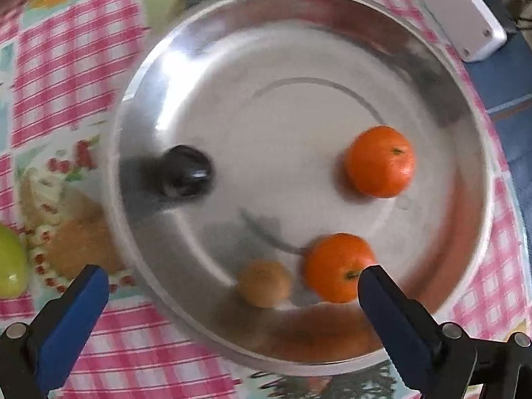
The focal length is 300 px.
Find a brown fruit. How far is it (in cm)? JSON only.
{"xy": [263, 281], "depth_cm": 14.0}
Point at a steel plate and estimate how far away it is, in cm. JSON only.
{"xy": [269, 78], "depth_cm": 18.2}
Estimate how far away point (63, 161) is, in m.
0.176
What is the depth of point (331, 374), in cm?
11.6
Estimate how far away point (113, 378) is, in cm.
14.6
